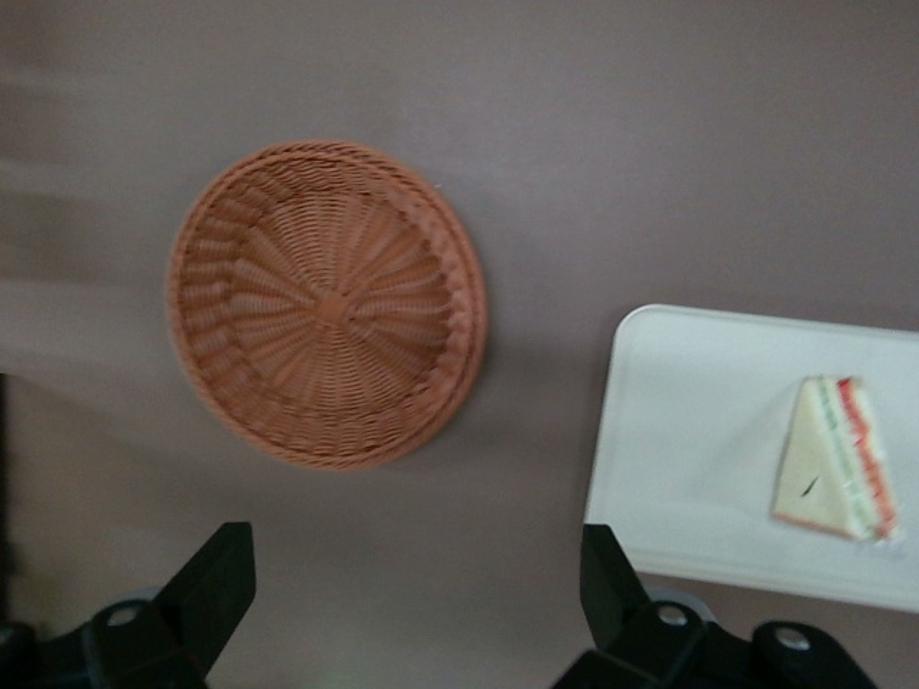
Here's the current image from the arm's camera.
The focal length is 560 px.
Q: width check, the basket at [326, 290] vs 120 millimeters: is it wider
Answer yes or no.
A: Yes
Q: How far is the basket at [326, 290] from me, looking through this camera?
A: 528 millimeters
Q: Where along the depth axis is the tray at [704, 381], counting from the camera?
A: 519 millimeters
